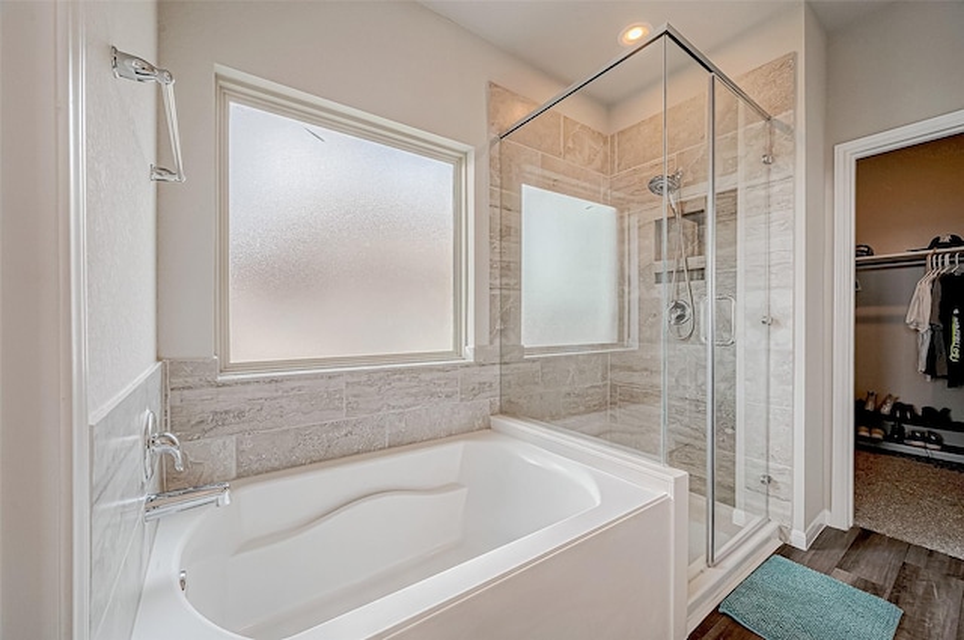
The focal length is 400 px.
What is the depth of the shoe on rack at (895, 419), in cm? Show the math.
Endpoints: (899, 402), (895, 440)
Physical size ≈ 33.5 cm
Size in pixels = sqrt((899 - 895)^2 + (440 - 402)^2) = 38 px
Distance from the camera = focal length * physical size / size in pixels = 400 * 33.5 / 38 = 352.6 cm
